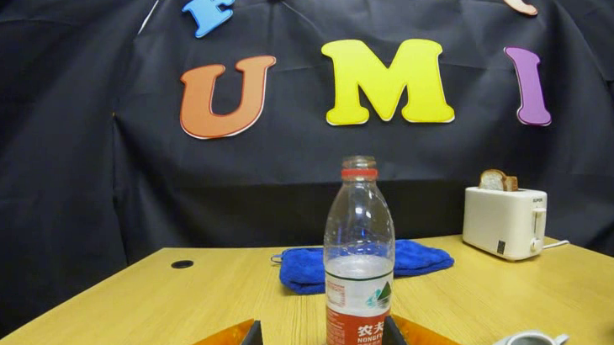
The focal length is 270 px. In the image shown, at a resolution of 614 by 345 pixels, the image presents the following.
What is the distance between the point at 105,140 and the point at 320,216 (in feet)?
2.351

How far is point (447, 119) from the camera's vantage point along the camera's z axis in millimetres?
612

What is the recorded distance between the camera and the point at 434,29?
0.636 meters

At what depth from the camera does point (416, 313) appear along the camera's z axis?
26.9 cm

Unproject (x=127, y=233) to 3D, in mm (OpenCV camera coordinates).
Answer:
(-562, 186, 679)

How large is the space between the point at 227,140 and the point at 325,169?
27.1cm

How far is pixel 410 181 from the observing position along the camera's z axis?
604 mm

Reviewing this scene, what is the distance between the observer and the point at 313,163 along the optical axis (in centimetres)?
63.2

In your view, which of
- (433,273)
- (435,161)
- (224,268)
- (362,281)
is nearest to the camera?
(362,281)

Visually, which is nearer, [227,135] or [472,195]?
[472,195]

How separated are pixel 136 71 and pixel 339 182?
2.679 feet

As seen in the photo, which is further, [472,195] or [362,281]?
[472,195]

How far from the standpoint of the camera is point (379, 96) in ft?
2.068

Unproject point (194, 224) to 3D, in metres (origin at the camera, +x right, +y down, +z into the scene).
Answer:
(-0.309, 0.150, 0.676)

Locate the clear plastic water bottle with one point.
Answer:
(359, 267)

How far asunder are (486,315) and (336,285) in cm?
22.7

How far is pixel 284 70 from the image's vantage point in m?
0.688

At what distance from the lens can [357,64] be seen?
0.647m
